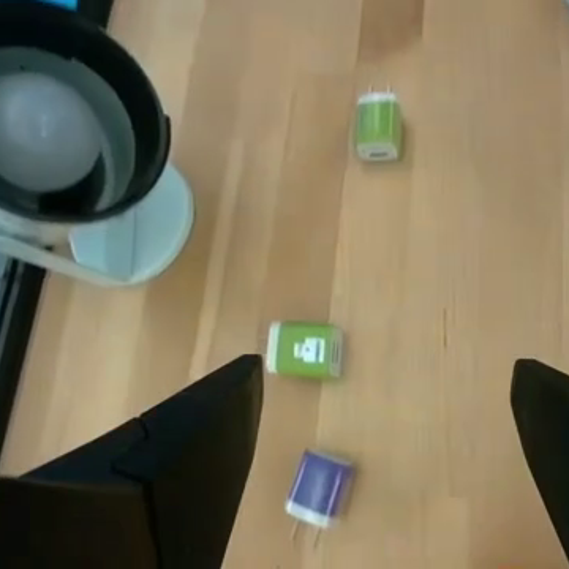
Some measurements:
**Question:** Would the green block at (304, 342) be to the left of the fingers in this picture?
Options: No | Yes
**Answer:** Yes

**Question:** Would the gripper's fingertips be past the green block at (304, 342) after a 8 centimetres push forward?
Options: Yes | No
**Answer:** No

